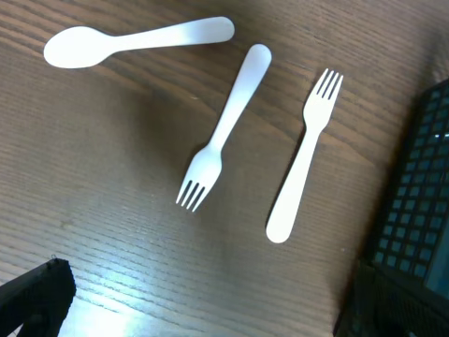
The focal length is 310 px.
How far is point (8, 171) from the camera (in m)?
0.237
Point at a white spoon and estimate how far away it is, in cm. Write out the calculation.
Location: (79, 48)
Edges: (44, 49), (231, 36)
Size in the image = sqrt((231 - 44)^2 + (49 - 36)^2) = 187 px
Actual size ≈ 15.7 cm
Depth = focal length * actual size / size in the image = 310 * 15.7 / 187 = 26.0 cm
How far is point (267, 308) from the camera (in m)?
0.269
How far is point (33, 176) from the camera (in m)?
0.240
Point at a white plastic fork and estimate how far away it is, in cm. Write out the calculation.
Location: (324, 94)
Edges: (274, 241), (330, 71)
Size in the image = sqrt((330 - 274)^2 + (241 - 71)^2) = 179 px
Actual size ≈ 16.8 cm
Depth = focal length * actual size / size in the image = 310 * 16.8 / 179 = 29.1 cm
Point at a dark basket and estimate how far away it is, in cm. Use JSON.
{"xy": [438, 239], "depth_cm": 20.8}
